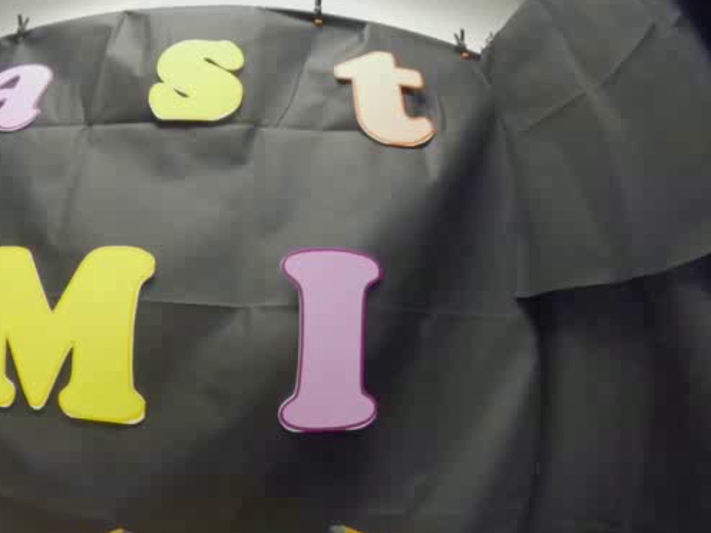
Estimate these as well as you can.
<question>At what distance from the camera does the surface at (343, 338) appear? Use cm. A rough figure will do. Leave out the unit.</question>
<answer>78</answer>
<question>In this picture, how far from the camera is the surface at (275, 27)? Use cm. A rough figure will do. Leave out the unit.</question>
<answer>106</answer>
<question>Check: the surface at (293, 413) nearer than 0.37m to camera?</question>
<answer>no</answer>
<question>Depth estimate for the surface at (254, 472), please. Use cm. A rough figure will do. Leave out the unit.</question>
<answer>69</answer>
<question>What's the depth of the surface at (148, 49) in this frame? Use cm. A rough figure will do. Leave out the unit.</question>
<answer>95</answer>
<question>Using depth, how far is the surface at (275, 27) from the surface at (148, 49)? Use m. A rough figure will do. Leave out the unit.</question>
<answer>0.32</answer>
